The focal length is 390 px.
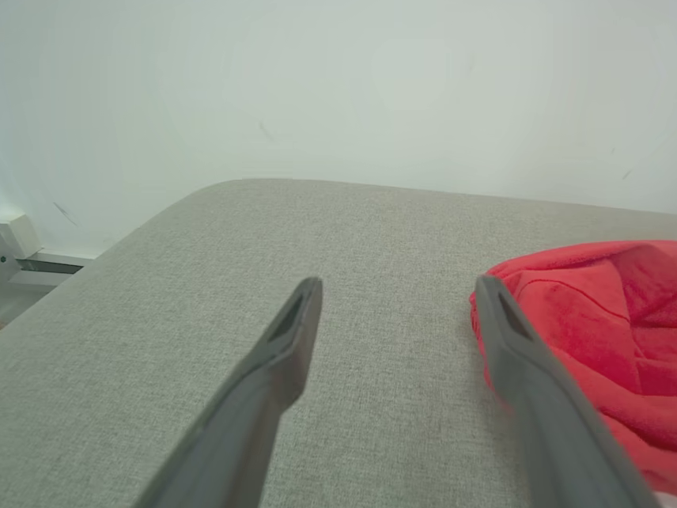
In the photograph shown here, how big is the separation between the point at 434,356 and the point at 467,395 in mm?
33

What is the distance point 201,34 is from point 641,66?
24.99 inches

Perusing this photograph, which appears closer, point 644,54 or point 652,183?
point 644,54

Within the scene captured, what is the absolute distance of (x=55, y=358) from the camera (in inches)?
10.59

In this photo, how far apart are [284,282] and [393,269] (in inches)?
3.41

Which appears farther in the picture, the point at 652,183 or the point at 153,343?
the point at 652,183

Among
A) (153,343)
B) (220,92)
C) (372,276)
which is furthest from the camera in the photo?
(220,92)

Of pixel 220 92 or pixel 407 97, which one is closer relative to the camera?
pixel 407 97

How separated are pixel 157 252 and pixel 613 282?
0.36 metres

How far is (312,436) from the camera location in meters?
0.20

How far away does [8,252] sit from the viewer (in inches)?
32.95

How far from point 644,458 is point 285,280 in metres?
0.25

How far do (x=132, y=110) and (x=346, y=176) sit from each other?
376 millimetres

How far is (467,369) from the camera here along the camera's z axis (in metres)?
0.22

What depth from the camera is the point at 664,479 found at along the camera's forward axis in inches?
5.18

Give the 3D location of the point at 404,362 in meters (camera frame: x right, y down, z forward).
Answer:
(0.041, 0.068, 0.232)

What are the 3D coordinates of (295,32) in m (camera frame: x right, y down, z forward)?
(-0.060, -0.319, 0.585)

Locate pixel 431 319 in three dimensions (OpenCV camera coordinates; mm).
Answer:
(64, 45, 260)

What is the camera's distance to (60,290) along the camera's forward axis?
0.34 m

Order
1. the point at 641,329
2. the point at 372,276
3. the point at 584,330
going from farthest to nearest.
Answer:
1. the point at 372,276
2. the point at 641,329
3. the point at 584,330

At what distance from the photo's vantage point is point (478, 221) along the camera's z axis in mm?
379

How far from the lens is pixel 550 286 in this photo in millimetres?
191

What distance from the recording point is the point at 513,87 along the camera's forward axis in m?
0.54
